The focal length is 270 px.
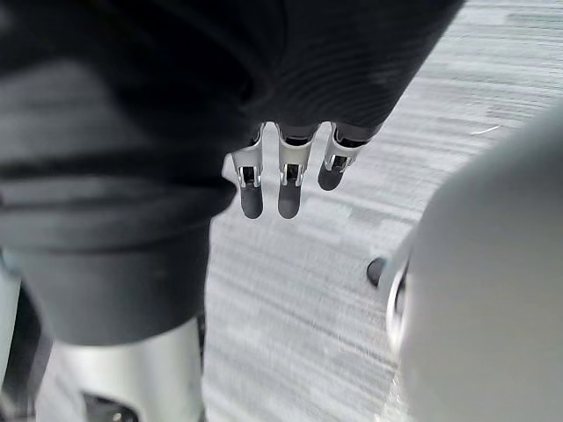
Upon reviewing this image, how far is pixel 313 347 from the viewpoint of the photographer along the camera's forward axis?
0.539 meters

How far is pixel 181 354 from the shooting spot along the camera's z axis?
6.1cm

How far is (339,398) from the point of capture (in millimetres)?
503

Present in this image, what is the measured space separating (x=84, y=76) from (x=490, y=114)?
0.614 m

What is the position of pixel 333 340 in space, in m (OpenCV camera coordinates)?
(0.119, 0.236, 0.523)

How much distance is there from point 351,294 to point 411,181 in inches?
9.73

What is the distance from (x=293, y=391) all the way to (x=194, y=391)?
1.881ft

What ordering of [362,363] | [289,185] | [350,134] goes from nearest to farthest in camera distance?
[350,134] < [289,185] < [362,363]

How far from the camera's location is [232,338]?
0.626 meters

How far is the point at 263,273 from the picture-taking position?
0.615 metres

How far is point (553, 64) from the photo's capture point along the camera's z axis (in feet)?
1.420

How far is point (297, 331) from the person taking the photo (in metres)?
0.559

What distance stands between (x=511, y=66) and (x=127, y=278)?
0.673 metres

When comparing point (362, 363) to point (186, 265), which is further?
point (362, 363)

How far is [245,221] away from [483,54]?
0.582m

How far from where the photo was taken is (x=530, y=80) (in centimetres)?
44.5

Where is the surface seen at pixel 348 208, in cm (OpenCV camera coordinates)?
(15.6, -2.6, 55.2)

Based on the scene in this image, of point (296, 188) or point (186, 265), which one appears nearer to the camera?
point (186, 265)

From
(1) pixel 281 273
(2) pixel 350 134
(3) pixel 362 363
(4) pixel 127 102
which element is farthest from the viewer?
(1) pixel 281 273

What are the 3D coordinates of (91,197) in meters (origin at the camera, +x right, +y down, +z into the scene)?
(-0.031, -0.004, 0.046)

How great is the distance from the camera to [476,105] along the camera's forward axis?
1.561ft

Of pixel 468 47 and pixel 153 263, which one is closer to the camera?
pixel 153 263

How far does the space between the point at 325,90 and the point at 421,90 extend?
57.8 cm
